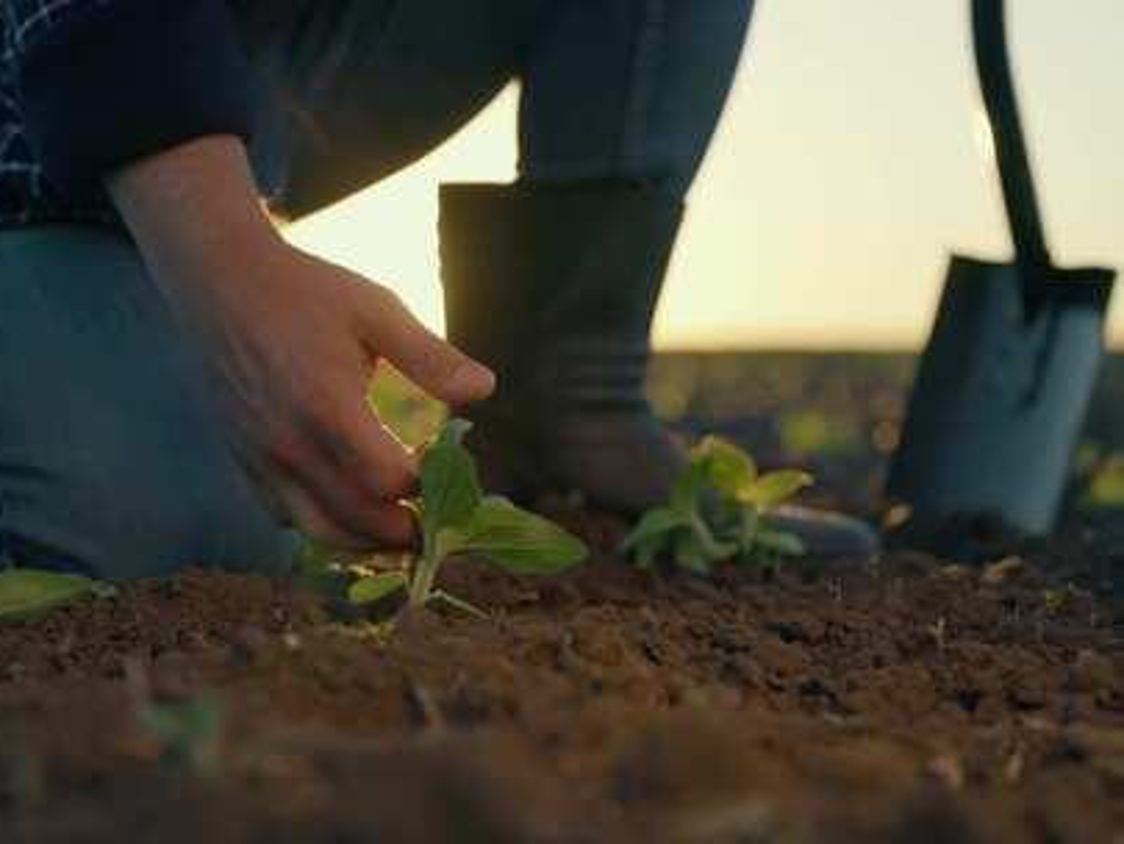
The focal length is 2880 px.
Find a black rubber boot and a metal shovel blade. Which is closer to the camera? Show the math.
Black rubber boot: at (575, 342), depth ≈ 198.3 cm
Metal shovel blade: at (1000, 395), depth ≈ 229.3 cm
Depths: 198.3 < 229.3
Answer: black rubber boot
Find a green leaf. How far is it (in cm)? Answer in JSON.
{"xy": [18, 595], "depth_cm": 142.8}
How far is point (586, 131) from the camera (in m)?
1.953
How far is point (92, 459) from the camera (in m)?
1.779
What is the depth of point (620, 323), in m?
1.998
